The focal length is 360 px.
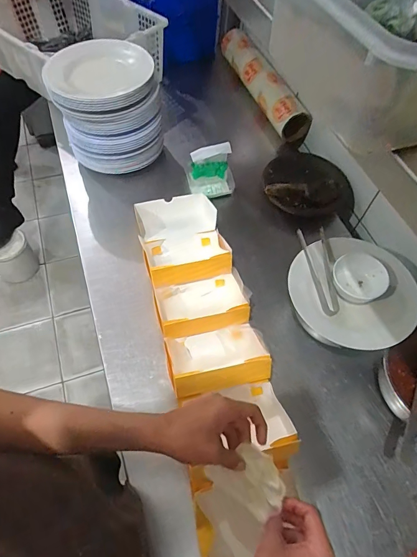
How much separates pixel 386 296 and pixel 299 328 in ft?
0.570

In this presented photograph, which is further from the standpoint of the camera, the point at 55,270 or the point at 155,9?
the point at 55,270

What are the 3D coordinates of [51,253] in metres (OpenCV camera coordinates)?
(-0.759, -0.122, 1.760)

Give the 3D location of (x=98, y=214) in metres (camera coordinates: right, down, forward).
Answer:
(-0.287, -0.168, 0.948)

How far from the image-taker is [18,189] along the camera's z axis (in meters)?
1.976

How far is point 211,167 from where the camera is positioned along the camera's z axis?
846mm

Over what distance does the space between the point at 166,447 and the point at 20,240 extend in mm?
1457

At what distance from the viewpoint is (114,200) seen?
92.7 cm

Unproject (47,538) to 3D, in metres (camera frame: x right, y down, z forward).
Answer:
(-0.122, 0.197, 0.276)

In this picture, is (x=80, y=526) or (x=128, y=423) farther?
(x=128, y=423)

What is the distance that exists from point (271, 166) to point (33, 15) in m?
0.999

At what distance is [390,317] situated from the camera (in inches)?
24.08

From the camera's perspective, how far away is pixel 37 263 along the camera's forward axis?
1.755m

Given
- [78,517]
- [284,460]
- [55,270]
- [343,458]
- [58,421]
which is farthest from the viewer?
[55,270]

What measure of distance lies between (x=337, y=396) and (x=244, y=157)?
28.25 inches

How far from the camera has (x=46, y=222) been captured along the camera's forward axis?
2.003 metres

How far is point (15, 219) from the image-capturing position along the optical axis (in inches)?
63.00

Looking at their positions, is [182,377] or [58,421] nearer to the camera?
[58,421]

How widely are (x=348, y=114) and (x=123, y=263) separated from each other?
554mm

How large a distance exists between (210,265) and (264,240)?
20.5cm

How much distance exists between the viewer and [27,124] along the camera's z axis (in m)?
2.143

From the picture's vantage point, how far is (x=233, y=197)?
0.890 metres

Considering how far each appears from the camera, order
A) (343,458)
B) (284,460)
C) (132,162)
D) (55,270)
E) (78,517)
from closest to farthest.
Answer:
1. (78,517)
2. (284,460)
3. (343,458)
4. (132,162)
5. (55,270)
